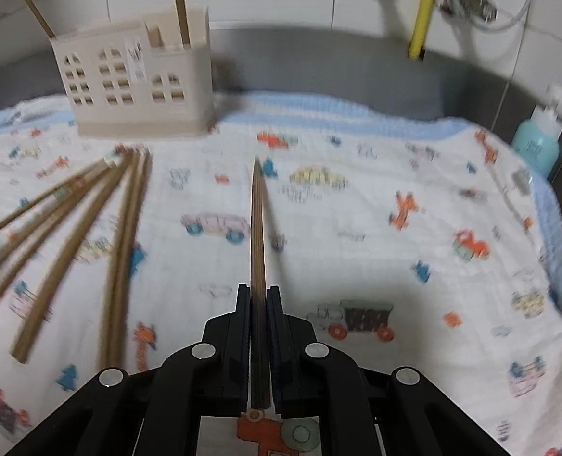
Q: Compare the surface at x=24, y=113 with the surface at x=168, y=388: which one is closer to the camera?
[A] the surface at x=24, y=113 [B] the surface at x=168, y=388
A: B
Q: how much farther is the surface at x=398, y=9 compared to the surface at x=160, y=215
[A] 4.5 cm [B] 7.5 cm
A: B
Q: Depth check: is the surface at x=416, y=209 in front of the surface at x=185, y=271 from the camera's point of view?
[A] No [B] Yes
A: A
